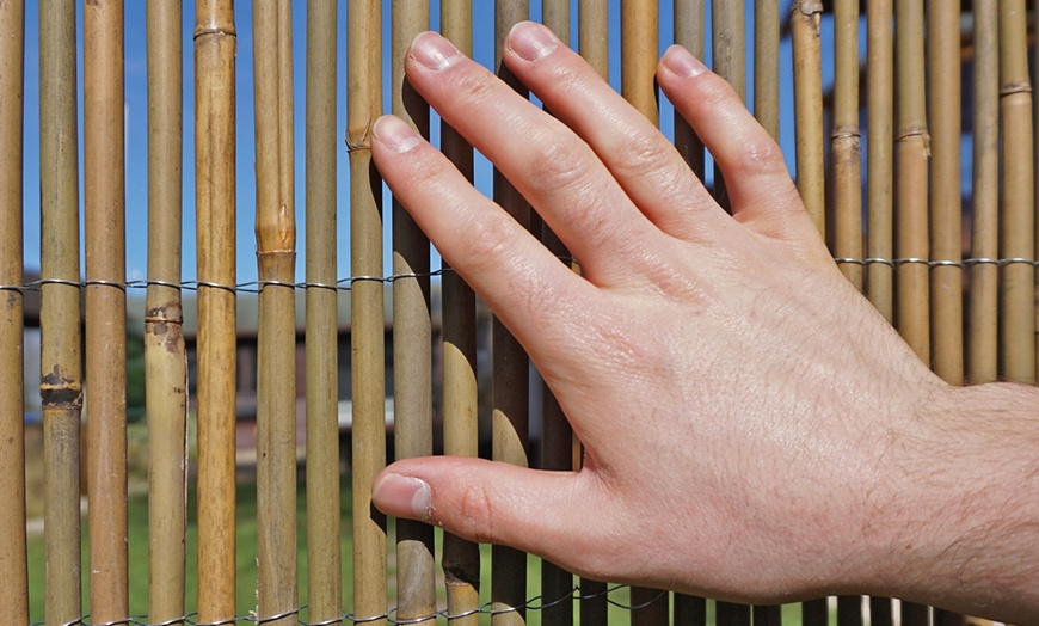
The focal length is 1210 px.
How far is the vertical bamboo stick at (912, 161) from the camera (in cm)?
40.0
